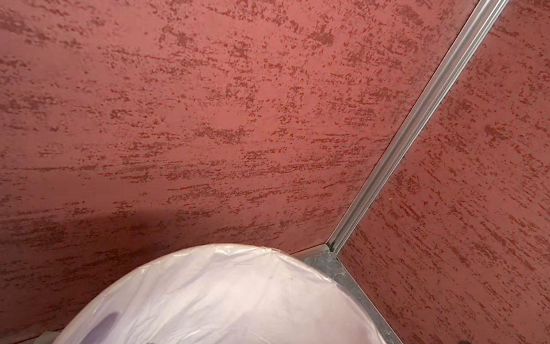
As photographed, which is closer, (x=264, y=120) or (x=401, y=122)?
(x=264, y=120)

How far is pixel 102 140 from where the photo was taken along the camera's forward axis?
0.32 m

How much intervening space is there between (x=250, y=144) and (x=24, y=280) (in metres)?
0.30

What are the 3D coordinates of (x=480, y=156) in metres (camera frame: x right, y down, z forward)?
(0.410, -0.028, 0.557)

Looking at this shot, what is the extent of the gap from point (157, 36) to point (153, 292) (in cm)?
20.7

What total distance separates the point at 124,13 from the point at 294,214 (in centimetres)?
45.1

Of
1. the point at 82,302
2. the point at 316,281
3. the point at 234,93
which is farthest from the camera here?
the point at 82,302

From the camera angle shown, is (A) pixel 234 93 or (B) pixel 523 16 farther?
(B) pixel 523 16

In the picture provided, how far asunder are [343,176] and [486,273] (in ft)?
1.12

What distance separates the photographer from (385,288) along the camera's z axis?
0.74 metres

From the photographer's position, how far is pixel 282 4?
324mm

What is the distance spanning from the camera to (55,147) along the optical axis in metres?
0.30

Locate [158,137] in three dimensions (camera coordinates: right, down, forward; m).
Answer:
(-0.126, -0.034, 0.345)

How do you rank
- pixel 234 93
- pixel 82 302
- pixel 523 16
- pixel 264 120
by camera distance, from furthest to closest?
1. pixel 523 16
2. pixel 82 302
3. pixel 264 120
4. pixel 234 93

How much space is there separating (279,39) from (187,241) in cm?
31.5

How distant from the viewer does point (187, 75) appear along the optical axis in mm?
318

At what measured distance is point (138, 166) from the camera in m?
0.36

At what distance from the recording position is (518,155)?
0.51 meters

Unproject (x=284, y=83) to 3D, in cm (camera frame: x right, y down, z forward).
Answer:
(1.4, -10.5, 39.1)

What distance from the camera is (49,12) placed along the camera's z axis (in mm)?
237

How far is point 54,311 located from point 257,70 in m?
0.41

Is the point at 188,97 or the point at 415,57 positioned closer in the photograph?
the point at 188,97

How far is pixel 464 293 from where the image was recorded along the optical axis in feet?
1.93
